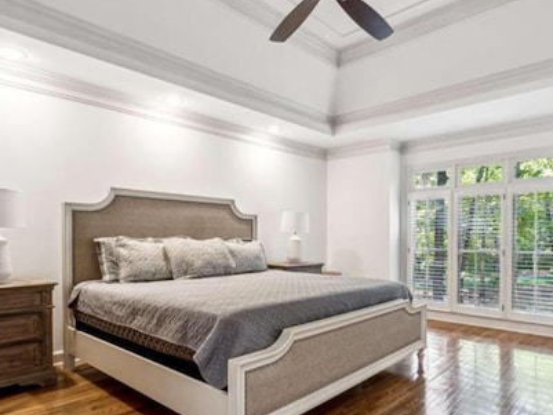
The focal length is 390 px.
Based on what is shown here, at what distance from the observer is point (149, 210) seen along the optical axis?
4.10 m

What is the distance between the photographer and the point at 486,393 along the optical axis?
257 centimetres

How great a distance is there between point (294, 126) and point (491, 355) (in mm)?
3333

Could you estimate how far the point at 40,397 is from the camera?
281 centimetres

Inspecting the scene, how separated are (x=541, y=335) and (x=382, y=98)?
131 inches

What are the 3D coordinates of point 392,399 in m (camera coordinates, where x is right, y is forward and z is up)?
(0.82, 2.55, -1.35)

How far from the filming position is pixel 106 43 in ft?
10.8

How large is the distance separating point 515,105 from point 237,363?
382 cm

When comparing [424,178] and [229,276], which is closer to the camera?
[229,276]

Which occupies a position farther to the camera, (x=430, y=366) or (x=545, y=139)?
(x=545, y=139)

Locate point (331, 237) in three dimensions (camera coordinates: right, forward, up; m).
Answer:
(0.90, 6.06, -0.49)

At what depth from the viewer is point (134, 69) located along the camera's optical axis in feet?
11.3

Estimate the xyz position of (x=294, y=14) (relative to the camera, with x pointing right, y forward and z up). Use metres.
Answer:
(0.14, 2.70, 1.27)

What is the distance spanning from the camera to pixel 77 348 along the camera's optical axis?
3.29 m

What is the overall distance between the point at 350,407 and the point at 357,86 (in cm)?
363

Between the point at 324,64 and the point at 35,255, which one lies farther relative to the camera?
the point at 324,64

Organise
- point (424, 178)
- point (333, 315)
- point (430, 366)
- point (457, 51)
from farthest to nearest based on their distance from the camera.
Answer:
point (424, 178) → point (457, 51) → point (430, 366) → point (333, 315)

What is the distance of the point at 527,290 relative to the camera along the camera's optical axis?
4.25 m

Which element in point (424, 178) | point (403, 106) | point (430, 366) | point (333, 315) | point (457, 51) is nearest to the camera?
point (333, 315)

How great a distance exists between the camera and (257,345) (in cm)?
198

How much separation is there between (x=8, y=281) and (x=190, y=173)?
2.00 m

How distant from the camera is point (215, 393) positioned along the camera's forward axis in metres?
1.92

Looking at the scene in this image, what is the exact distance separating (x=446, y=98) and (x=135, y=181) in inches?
131
